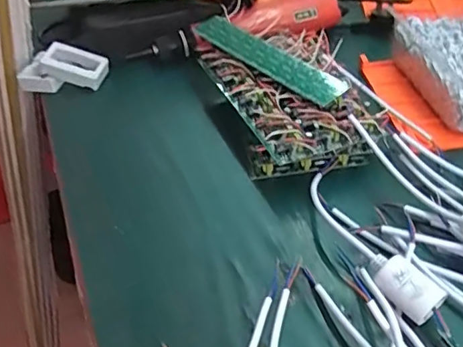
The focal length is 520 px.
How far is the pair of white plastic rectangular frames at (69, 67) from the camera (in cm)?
56.6
